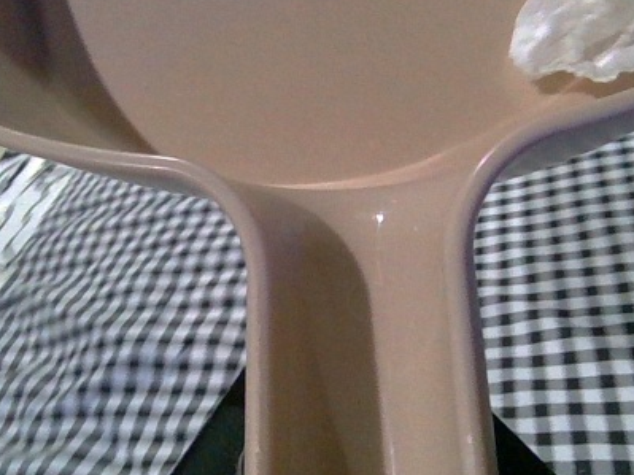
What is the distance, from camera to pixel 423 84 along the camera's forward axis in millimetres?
160

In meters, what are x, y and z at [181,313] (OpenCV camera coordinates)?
(-0.121, 0.069, 0.564)

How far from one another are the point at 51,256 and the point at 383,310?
2.472 ft

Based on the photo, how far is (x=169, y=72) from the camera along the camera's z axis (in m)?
0.17

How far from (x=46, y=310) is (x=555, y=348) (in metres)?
0.51

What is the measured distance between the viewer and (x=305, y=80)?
0.17 meters

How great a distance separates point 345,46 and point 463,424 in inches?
4.64

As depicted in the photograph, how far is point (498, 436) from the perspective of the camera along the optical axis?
0.267ft

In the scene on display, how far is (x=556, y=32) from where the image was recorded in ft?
0.49

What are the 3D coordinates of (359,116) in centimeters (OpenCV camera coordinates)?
(1.1, -3.0, 16.2)

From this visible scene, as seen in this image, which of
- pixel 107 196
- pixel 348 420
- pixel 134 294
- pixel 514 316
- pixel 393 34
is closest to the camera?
pixel 348 420

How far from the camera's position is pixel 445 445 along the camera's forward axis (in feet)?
0.26

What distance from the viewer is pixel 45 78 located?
0.18m

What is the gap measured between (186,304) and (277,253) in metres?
0.50

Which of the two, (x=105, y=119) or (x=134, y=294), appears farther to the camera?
(x=134, y=294)

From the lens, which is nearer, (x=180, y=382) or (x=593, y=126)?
(x=593, y=126)

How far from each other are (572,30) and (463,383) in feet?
0.34

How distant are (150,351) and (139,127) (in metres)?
0.41

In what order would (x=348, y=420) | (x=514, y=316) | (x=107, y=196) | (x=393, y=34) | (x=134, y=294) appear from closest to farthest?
(x=348, y=420) → (x=393, y=34) → (x=514, y=316) → (x=134, y=294) → (x=107, y=196)

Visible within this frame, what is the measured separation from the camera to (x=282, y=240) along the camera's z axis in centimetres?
9.1

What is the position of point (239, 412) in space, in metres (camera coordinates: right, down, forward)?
(-0.010, 0.023, 0.081)

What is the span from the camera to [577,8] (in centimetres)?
14.7

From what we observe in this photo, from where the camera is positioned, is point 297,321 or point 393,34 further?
point 393,34
